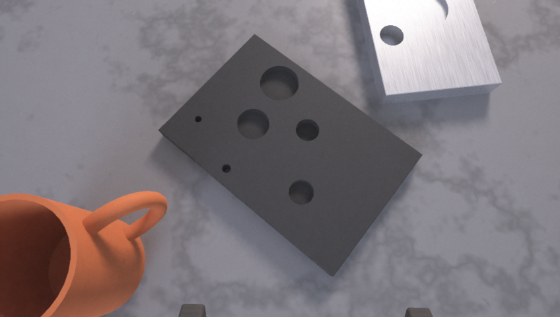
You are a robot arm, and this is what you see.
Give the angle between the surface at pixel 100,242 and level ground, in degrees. 90°.
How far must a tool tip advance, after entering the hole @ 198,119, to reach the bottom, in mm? 9 millimetres.
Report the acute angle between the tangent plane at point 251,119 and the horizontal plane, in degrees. 0°.
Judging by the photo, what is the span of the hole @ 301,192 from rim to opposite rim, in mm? 18 millimetres.
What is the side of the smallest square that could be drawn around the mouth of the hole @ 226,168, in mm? 7 millimetres.
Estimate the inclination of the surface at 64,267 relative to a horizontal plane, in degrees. 0°.
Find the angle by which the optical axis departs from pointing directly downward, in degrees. 17°.
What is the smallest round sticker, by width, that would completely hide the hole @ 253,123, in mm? 25 millimetres.
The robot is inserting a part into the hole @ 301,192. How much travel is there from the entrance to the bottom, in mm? 5 millimetres.
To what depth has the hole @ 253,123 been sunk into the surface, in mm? 6 millimetres.
